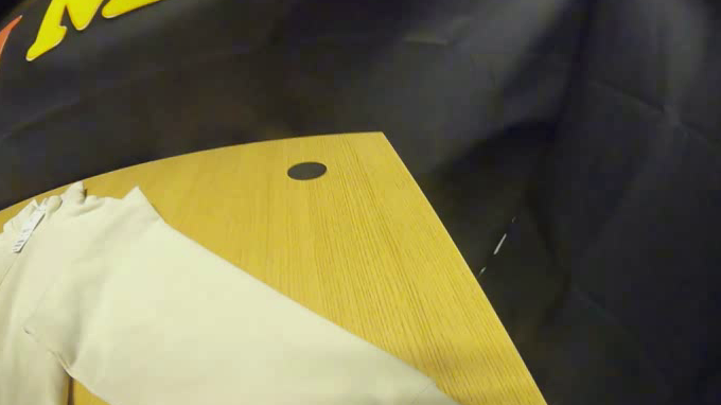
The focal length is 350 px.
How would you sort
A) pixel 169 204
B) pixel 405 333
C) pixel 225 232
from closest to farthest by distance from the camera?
1. pixel 405 333
2. pixel 225 232
3. pixel 169 204

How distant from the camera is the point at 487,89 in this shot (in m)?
0.589

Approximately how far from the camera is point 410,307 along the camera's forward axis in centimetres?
25.1

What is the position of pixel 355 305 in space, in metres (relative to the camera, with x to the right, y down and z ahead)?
(-0.005, 0.090, 0.252)

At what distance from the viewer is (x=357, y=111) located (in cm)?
60.3

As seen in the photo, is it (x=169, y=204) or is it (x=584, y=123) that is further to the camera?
(x=584, y=123)

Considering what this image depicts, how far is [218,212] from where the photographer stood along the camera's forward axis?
38.3 centimetres

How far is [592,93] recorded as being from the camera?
18.97 inches

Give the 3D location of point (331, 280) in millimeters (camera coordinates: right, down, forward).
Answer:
(-25, 73, 279)

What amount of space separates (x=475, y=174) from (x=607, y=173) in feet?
0.940

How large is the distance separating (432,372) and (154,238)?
1.091ft

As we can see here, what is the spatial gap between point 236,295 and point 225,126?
1.361 feet

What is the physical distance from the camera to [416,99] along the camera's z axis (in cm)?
59.7

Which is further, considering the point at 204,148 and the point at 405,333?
the point at 204,148

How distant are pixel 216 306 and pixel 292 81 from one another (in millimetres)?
443

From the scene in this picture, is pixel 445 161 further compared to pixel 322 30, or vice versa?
pixel 445 161

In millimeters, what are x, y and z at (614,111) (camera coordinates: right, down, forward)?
(399, -200, 434)

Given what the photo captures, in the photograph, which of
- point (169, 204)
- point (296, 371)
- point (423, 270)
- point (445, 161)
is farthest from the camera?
point (445, 161)

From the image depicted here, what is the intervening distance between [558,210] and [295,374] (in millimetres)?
596

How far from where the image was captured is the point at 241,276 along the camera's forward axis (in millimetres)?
285

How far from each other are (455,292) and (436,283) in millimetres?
19

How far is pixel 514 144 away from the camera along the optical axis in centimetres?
66.0

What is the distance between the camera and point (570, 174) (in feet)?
1.817
